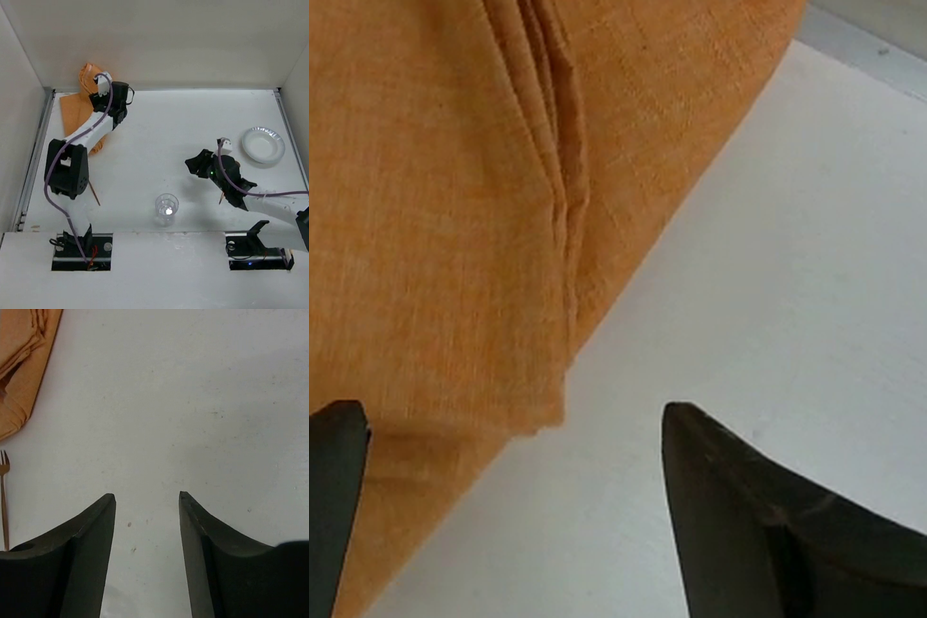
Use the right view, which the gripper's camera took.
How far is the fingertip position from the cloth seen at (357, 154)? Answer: 6.9 inches
